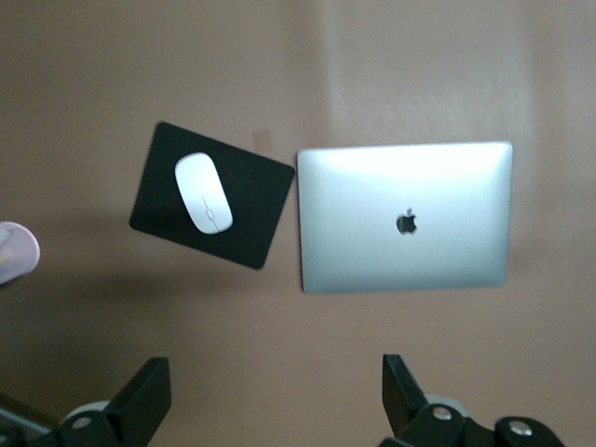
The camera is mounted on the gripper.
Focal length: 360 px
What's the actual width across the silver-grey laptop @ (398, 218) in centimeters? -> approximately 20.8 cm
